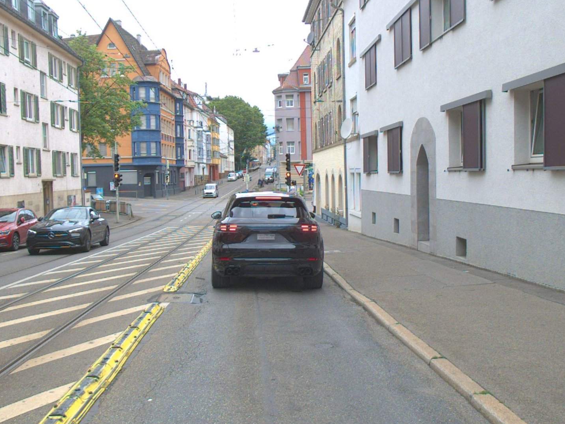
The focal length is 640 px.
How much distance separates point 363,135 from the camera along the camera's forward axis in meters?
24.1

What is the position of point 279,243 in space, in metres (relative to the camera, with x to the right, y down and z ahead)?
(-0.05, 0.49, 10.44)

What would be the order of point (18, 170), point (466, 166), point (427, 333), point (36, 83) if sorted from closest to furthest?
point (427, 333), point (466, 166), point (18, 170), point (36, 83)

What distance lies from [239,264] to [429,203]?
7.87 meters

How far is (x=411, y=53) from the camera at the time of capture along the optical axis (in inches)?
661

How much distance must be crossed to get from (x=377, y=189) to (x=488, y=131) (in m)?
10.2

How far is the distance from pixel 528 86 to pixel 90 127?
42.3m

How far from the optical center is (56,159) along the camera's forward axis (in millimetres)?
39618

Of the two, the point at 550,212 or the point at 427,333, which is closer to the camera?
the point at 427,333

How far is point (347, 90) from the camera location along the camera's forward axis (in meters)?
28.5

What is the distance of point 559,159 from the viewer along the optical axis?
904 centimetres

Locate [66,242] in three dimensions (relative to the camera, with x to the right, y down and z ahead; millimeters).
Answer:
(-6676, 907, 19578)

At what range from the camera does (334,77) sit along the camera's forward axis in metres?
32.5

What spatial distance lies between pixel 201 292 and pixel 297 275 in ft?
5.95

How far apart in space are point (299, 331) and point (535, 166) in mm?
5026

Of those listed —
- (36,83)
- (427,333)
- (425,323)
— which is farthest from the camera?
(36,83)

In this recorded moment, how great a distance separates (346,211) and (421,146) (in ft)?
42.7

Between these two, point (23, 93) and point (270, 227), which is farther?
point (23, 93)

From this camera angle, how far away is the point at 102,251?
2164 centimetres

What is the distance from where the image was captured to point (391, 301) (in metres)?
9.77

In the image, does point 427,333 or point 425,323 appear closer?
point 427,333

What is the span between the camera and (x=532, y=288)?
9.98 meters

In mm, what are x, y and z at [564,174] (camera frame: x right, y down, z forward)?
(3980, -506, 9134)
